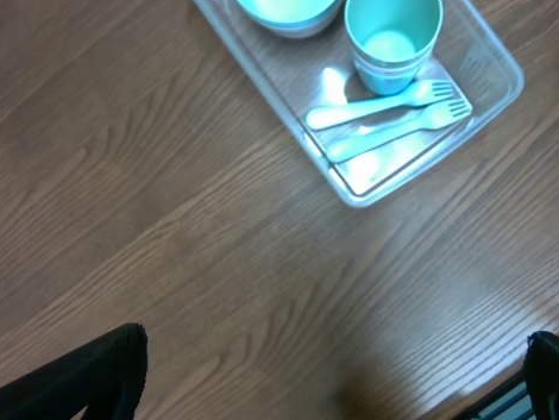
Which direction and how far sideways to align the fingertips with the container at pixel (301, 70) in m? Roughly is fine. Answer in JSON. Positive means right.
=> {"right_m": -0.04}
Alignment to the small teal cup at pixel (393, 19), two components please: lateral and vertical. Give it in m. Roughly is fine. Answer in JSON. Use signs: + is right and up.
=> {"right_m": 0.05, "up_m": 0.07}
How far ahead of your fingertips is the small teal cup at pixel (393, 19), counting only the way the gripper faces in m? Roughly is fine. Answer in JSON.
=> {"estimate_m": 0.33}
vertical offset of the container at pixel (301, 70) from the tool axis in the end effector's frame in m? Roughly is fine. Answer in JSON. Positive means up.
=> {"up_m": 0.02}
